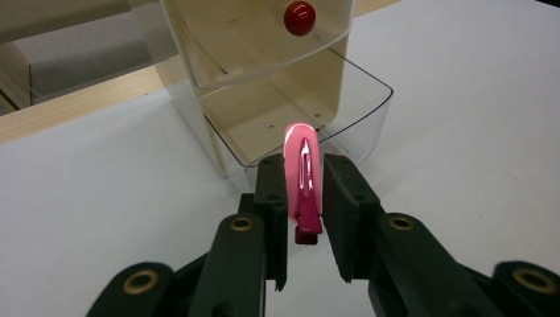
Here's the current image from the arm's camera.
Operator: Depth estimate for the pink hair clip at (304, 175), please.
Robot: 0.106 m
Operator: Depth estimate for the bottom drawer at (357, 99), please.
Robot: 0.241 m
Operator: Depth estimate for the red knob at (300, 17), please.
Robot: 0.151 m
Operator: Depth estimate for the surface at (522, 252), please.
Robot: 0.213 m
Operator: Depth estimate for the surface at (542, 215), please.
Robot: 0.232 m
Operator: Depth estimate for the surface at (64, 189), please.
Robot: 0.260 m
